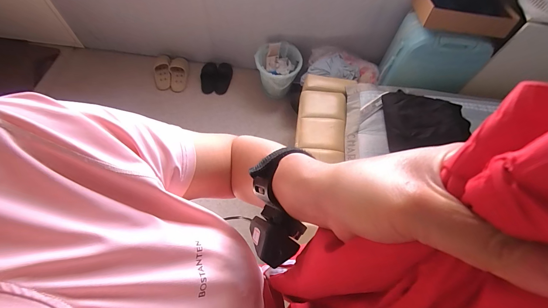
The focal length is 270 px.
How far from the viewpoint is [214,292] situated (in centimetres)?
22.3

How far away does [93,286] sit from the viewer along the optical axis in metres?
0.16

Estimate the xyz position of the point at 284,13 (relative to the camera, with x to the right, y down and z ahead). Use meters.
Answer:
(0.069, -0.908, 1.720)

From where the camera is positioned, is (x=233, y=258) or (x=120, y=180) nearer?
(x=120, y=180)

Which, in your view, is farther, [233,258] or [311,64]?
[311,64]

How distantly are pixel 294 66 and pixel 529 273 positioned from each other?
66.09 inches

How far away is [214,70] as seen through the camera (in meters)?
1.78

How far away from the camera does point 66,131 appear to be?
0.18 meters

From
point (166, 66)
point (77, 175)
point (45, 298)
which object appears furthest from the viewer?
point (166, 66)

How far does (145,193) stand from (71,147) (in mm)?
58

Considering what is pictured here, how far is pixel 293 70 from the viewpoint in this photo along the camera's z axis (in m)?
1.58

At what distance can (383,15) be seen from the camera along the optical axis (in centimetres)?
137.3

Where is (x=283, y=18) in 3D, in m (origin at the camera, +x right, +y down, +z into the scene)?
(0.062, -0.904, 1.772)

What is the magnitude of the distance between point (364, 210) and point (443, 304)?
58 millimetres

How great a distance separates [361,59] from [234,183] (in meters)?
1.52

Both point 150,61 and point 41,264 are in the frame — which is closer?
point 41,264

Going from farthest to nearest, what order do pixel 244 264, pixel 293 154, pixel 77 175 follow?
pixel 244 264, pixel 293 154, pixel 77 175

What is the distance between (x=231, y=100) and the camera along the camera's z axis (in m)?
1.81

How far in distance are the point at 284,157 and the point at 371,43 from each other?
1.53 meters

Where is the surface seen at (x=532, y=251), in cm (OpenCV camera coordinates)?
(9.1, 3.4, 9.4)

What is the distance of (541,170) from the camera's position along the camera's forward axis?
0.07 metres

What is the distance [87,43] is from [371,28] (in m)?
1.87

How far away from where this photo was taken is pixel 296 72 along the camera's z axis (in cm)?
158.7
